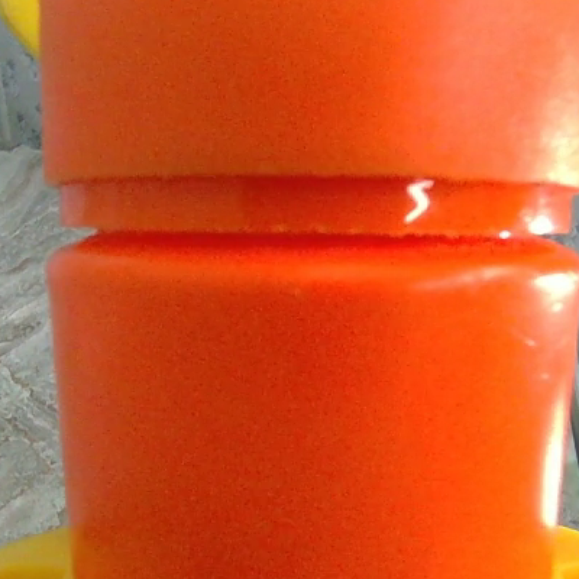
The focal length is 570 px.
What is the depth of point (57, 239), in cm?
54.7
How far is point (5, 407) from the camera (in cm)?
40.5
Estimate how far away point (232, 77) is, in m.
0.042
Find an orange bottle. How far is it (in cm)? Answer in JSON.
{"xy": [314, 311], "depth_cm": 4.3}
